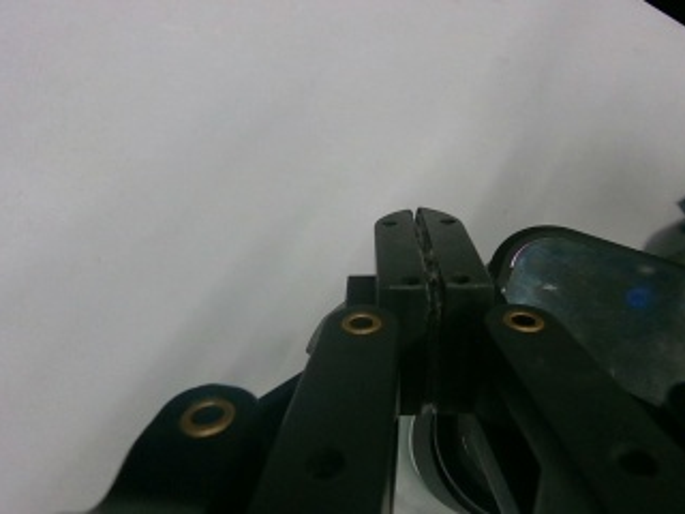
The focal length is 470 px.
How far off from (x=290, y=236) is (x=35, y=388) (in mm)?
106

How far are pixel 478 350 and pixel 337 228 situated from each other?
0.458ft

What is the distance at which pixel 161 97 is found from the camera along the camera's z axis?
8.82 inches

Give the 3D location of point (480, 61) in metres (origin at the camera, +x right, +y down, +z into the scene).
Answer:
(0.086, -0.122, 0.283)

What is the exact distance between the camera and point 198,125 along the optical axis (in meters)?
0.222

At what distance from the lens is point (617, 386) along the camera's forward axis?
0.058m

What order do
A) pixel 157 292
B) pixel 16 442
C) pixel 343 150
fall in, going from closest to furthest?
pixel 16 442, pixel 157 292, pixel 343 150

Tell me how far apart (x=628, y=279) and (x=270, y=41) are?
0.722 feet

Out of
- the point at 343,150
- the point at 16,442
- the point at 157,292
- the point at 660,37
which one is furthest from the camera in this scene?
the point at 660,37

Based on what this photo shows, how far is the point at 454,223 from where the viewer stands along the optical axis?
0.111 m

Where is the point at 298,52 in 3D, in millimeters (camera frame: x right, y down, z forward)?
(-23, -111, 254)

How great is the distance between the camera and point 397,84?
0.260 metres

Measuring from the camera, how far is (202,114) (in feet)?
0.738

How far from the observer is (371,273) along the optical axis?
20.8 centimetres

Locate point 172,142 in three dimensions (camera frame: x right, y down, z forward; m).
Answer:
(-0.076, -0.051, 0.215)

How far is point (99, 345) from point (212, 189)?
0.254 ft

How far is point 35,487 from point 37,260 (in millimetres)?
79

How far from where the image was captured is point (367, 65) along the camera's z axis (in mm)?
262

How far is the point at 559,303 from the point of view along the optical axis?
99mm

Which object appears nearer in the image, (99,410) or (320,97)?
(99,410)

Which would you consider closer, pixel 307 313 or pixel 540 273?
pixel 540 273

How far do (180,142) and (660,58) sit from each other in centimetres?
34.0

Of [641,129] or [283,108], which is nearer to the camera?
[283,108]
